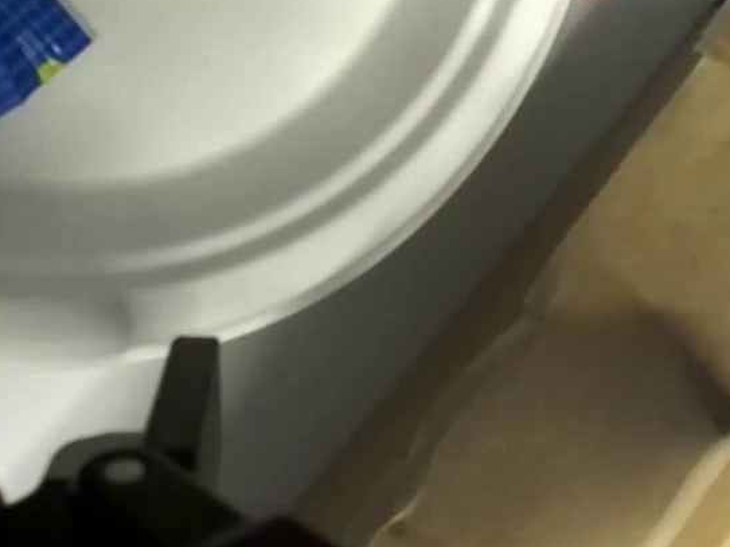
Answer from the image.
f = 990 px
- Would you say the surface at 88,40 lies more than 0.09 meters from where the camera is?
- Yes
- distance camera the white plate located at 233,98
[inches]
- 8 inches
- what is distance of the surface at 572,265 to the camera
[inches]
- 7 inches
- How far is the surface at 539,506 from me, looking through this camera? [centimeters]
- 17 centimeters
